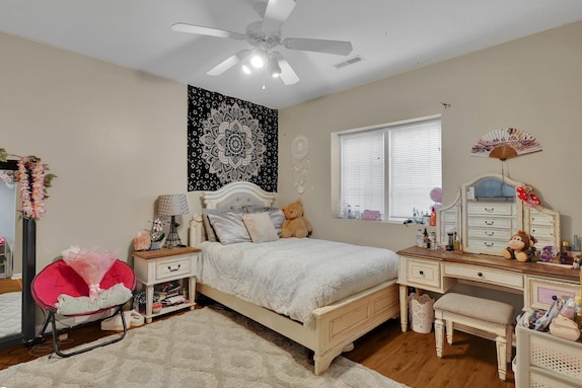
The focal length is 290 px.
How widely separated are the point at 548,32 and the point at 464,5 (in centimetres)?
90

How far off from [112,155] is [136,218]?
71 centimetres

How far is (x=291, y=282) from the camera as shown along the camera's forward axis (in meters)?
2.31

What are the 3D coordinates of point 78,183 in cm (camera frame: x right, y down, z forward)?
(-208, -10, 285)

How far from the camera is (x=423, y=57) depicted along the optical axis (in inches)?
113

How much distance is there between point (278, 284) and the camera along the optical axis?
2378 millimetres

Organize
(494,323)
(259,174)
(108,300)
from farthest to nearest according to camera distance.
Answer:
(259,174) > (108,300) > (494,323)

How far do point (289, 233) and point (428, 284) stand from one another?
1870 mm

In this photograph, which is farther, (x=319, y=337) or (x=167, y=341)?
(x=167, y=341)

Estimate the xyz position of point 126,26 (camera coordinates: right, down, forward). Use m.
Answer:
(-1.35, -1.36, 2.40)

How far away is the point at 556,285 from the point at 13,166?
4.25 meters

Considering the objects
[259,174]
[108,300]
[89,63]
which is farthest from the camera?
[259,174]

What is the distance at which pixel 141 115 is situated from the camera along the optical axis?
10.8ft

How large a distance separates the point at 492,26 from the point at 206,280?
3.55 meters

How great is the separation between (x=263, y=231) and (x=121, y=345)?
1.73 metres

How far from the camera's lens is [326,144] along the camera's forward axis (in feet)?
13.0

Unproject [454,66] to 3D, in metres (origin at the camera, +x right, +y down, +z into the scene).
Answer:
(1.61, -1.25, 2.88)

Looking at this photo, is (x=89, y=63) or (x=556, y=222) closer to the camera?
(x=556, y=222)

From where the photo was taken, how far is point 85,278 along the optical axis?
249cm

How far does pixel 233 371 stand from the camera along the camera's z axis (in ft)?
6.84

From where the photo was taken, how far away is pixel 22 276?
2520 mm

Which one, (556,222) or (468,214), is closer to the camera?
(556,222)

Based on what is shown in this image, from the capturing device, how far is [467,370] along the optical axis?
2.11 m
